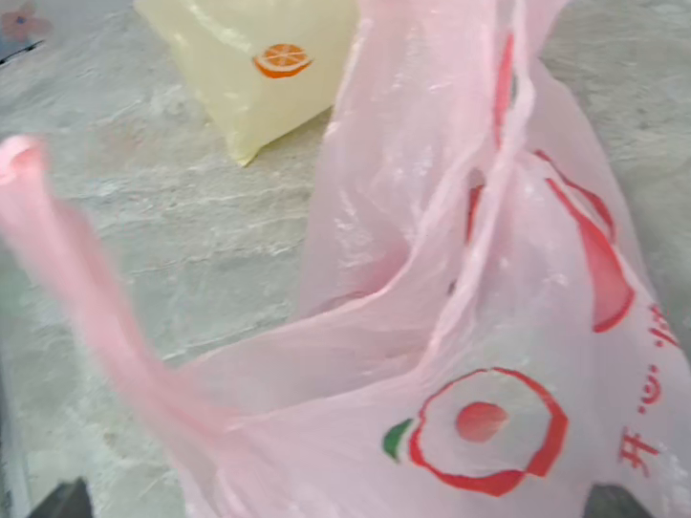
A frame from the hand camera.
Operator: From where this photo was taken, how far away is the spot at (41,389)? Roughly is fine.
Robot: The camera is 43 centimeters from the spot at (41,389).
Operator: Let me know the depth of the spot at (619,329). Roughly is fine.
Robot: 25 centimeters or so.
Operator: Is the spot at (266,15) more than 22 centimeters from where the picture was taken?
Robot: Yes
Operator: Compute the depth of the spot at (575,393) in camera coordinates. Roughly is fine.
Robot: Somewhere near 24 centimeters.
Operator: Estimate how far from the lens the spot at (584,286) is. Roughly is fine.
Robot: The spot at (584,286) sits about 25 centimeters away.
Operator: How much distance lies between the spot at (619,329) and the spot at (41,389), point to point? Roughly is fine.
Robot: Straight line: 35 centimeters.
